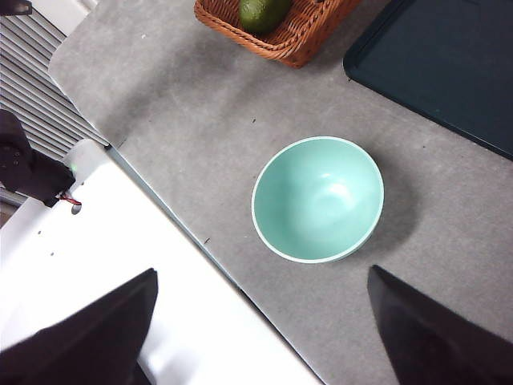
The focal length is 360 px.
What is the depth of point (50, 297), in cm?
47.1
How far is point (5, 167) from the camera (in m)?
0.419
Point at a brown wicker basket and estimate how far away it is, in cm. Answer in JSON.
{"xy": [310, 22], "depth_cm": 38.8}
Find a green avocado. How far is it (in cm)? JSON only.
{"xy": [260, 16], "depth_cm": 44.8}
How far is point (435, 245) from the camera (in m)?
0.318
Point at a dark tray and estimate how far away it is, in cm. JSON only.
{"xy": [437, 56], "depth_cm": 38.0}
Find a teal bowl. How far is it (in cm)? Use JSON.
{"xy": [317, 196], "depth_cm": 37.3}
